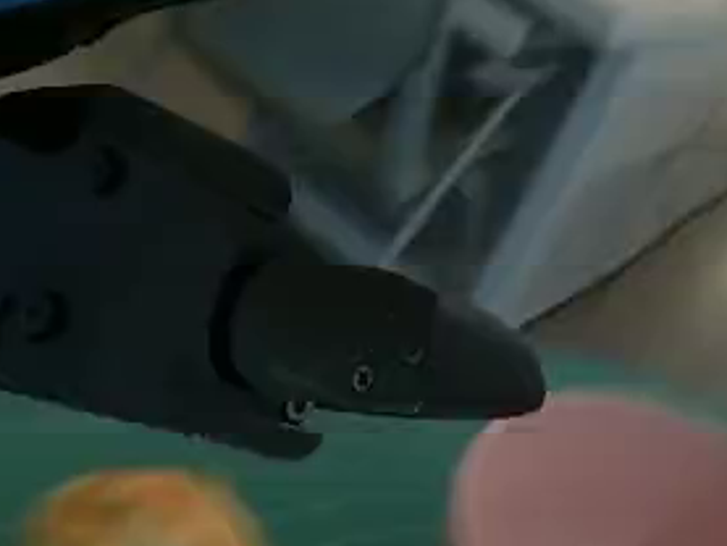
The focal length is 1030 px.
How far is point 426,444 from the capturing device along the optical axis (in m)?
0.500

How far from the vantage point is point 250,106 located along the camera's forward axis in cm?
152.9

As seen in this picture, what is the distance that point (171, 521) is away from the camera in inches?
13.06

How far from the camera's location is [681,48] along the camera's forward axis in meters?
1.411

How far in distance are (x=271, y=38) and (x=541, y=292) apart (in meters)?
0.597

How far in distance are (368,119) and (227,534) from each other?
112.0 centimetres

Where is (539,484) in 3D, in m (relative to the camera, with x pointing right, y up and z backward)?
(0.069, -0.082, -0.403)

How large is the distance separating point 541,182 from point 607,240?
0.430m

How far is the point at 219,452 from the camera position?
439 mm

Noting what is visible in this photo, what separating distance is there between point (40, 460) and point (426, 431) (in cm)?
18.3

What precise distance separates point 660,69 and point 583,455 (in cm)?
110.5

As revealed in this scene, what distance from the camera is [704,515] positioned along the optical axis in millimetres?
419

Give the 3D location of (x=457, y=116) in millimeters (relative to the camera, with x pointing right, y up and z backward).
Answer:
(129, 211, -1374)

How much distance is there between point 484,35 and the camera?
1.316 metres

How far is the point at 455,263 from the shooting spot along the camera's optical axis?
1552 millimetres

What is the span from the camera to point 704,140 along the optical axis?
1866 millimetres

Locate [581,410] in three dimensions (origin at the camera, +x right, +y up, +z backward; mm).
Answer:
(86, -54, -401)

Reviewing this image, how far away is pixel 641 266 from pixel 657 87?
0.727 meters
